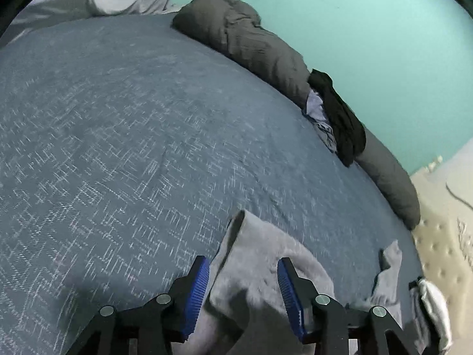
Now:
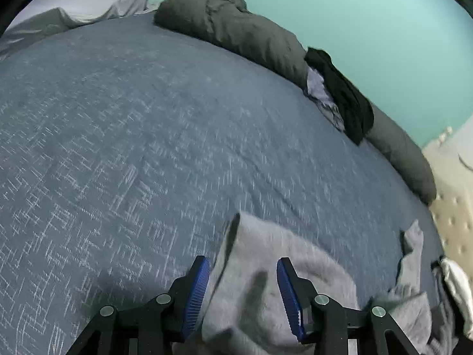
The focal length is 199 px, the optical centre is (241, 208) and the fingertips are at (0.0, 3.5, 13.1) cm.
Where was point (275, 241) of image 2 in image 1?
[271, 237]
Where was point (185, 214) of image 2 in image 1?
[197, 206]
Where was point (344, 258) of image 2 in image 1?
[324, 263]
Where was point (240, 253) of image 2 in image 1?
[240, 242]
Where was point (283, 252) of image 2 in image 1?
[274, 247]
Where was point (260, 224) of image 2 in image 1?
[259, 221]
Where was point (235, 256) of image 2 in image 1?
[238, 244]
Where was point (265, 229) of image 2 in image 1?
[263, 226]
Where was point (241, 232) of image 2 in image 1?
[245, 225]
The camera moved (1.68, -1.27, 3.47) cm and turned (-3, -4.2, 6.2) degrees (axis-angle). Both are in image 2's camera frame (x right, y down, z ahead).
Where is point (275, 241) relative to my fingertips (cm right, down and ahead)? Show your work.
Same point in image 1: (271, 237)
Lens distortion: small
Without the rotation = (271, 237) rotated by (3, 4.2, -6.2) degrees = (288, 223)
Shift in y = 223 − 241 = -18 px
Pixels from centre = 223 − 208 = 15 px
Depth = (focal length × move down − pixels from centre × move ahead) / shift = (199 × (-1.27) − 15 × 3.47) / (-18) = (-252.73 − 52.05) / (-18) = -304.78 / (-18) = 16.9 cm
Right of the camera = (x − centre x) × depth / focal length = (275 − 241) × 16.9 / 199 = 2.9 cm
Down from the camera = (y − centre y) × depth / focal length = (241 − 208) × 16.9 / 199 = 2.8 cm
Offset = (right, down, depth) − fingertips = (2.9, 2.8, 16.9) − (0.0, 3.5, 13.1) = (2.9, -0.7, 3.8) cm
Would the fingertips close on that exact spot? no
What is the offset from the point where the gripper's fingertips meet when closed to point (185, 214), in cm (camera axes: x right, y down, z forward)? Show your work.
Same point in image 1: (197, 206)
Lens distortion: small
Without the rotation = (197, 206) rotated by (3, 4.2, -6.2) degrees = (211, 200)
Shift in x = 211 − 185 = 26 px
Pixels from centre = 211 − 241 = -30 px
Depth = (focal length × move right − pixels from centre × move ahead) / shift = (199 × 1.68 − (-30) × 3.47) / 26 = (334.32 − (-104.1)) / 26 = 438.42 / 26 = 16.9 cm
Right of the camera ≈ -4.9 cm
Down from the camera ≈ 0.6 cm
Offset = (right, down, depth) − fingertips = (-4.9, 0.6, 16.9) − (0.0, 3.5, 13.1) = (-4.9, -2.9, 3.8) cm
Would the fingertips close on that exact spot? no
